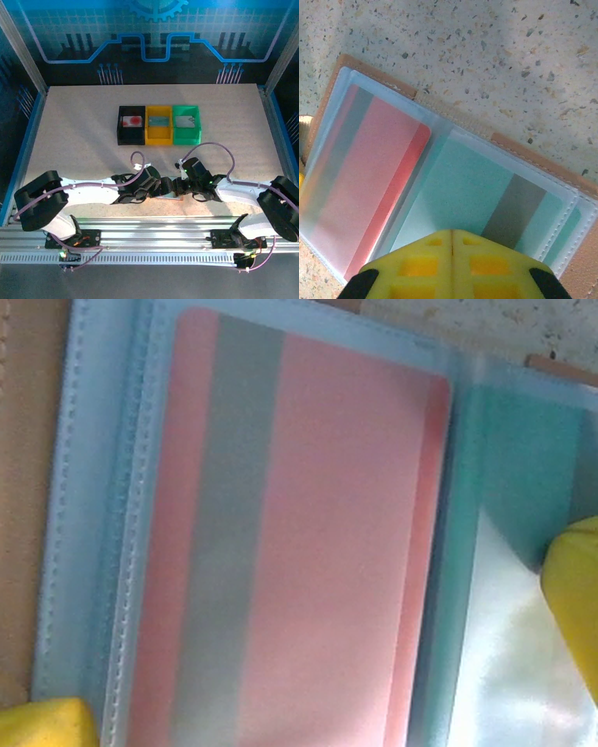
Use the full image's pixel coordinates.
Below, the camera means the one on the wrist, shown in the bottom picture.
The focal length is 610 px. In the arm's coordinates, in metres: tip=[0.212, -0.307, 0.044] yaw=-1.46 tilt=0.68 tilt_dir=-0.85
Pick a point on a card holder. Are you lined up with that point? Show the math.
Card holder: pixel (13, 452)
Going straight down, the gripper lands at: (331, 692)
Gap right in the picture ~ -0.047 m
Gap up in the picture ~ 0.044 m
Picture right, in the arm's axes = (cos(yaw), sin(yaw)) = (cos(-1.46), sin(-1.46)) = (0.111, -0.994)
Picture up, in the arm's axes = (-sin(yaw), cos(yaw)) = (0.994, 0.111)
Move = gap right * picture right + gap up * picture up = -0.047 * (0.111, -0.994) + 0.044 * (0.994, 0.111) = (0.039, 0.052) m
New position = tip + move = (0.212, -0.307) + (0.039, 0.052) = (0.251, -0.255) m
Distance to move = sqrt(0.039**2 + 0.052**2) = 0.065 m
Lined up (within 0.02 m)? 0.065 >= 0.02, so no
